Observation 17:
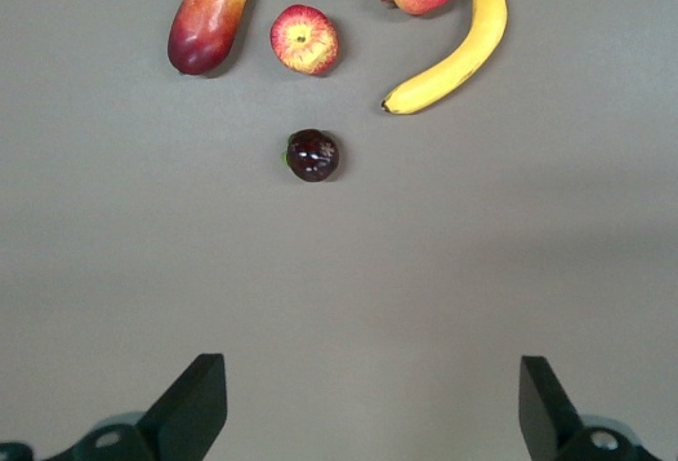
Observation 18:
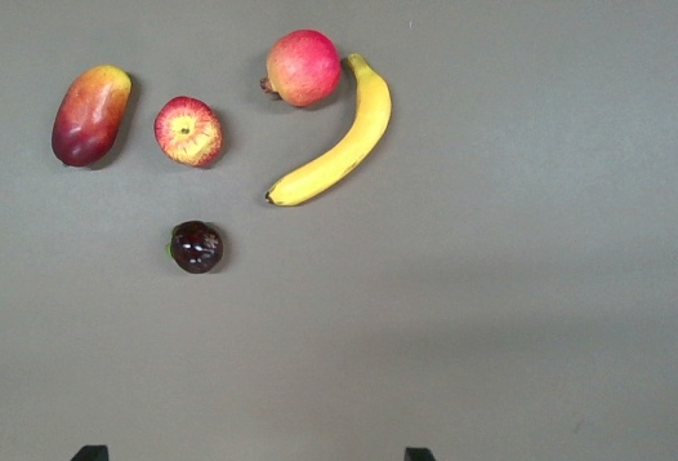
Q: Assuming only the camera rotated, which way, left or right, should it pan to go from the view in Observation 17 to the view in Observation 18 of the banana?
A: right
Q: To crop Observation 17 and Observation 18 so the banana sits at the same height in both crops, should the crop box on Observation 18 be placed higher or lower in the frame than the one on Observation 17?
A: lower
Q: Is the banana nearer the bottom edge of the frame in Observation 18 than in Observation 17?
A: yes
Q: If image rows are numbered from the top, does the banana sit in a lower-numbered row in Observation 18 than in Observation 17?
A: no
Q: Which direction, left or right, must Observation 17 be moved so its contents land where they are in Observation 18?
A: left
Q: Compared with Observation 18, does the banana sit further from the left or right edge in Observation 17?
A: left
